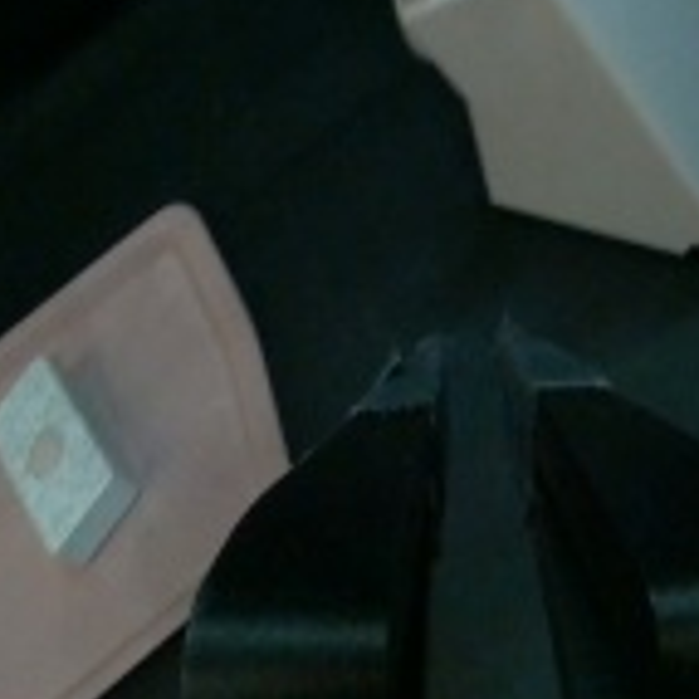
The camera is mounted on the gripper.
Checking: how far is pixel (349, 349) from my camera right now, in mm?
360 millimeters

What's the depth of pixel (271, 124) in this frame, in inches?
17 inches

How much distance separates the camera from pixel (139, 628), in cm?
36 centimeters

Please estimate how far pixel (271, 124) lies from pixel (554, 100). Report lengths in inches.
7 inches

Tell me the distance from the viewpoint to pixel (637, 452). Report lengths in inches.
4 inches

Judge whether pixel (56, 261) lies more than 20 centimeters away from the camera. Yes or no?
yes

